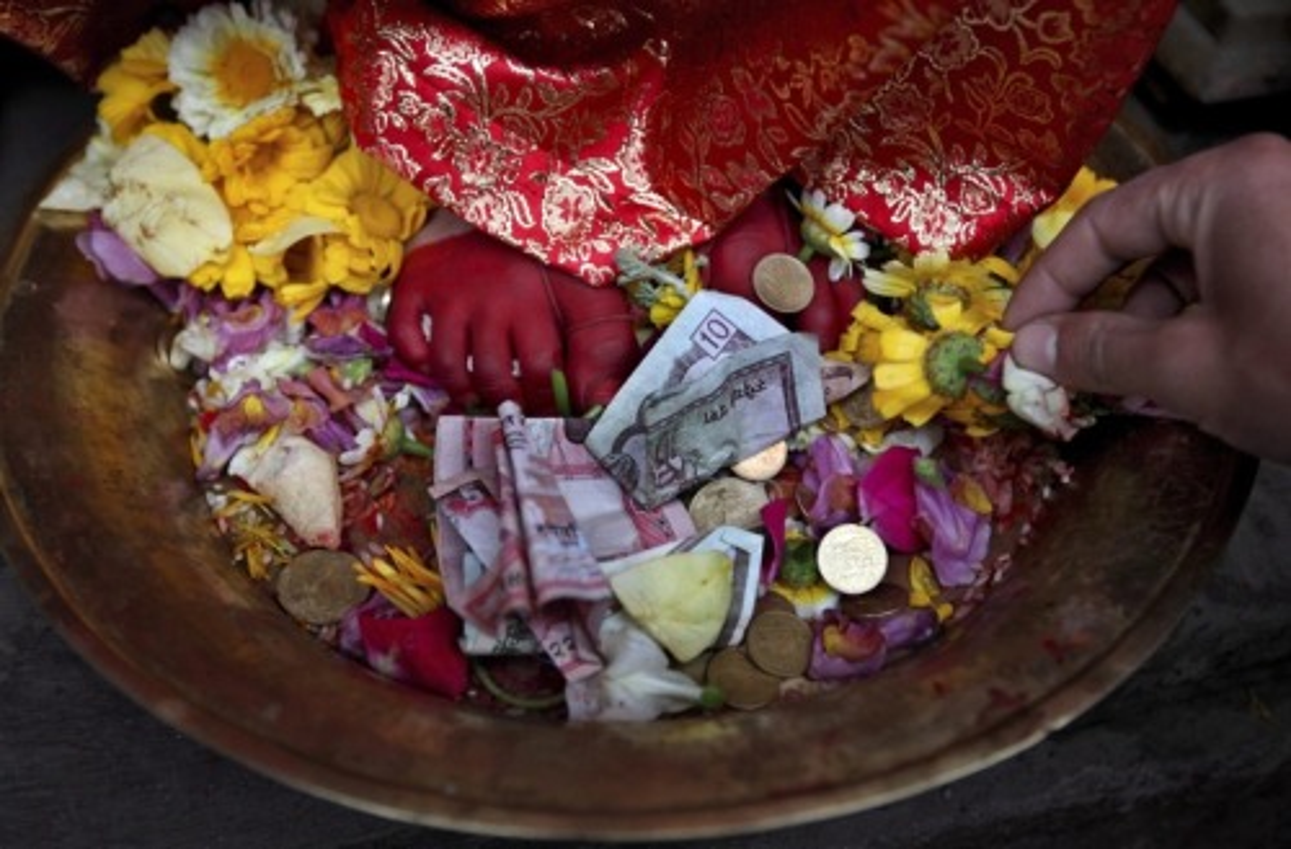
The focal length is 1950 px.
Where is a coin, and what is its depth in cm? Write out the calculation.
Position in the image: (321, 587)
Endpoints: (277, 592), (365, 587)
Size in pixels = √((365 - 277)² + (592 - 587)²) = 88 px
True size ≈ 2.5 cm
Depth = focal length · true size / size in pixels = 1950 · 2.5 / 88 = 55.4 cm
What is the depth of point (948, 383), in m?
0.545
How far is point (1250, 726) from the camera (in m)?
0.634
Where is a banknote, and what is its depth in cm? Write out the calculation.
Position in the image: (504, 540)
Endpoints: (497, 419), (566, 672)
Size in pixels = √((566 - 497)² + (672 - 419)²) = 262 px
True size ≈ 7.3 cm
Depth = focal length · true size / size in pixels = 1950 · 7.3 / 262 = 54.3 cm
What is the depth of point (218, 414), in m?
0.576
